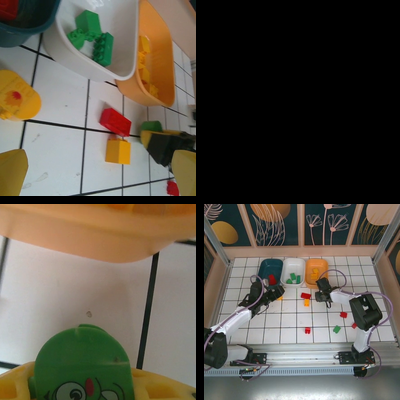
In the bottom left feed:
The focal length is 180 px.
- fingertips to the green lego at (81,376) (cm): 2.9
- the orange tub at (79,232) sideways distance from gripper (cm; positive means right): -0.2
